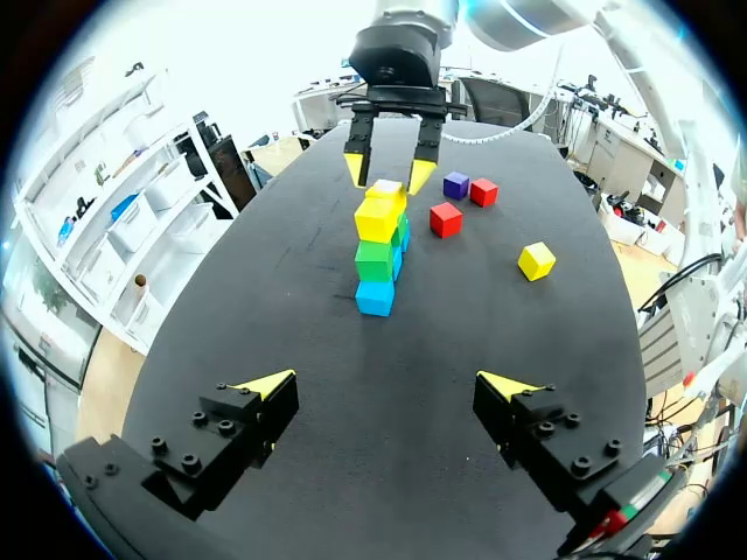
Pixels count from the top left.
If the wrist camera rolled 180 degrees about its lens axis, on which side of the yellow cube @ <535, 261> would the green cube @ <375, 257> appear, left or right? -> right
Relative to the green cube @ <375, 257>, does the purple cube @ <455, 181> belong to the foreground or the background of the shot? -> the background
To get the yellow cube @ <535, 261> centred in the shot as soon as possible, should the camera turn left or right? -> right
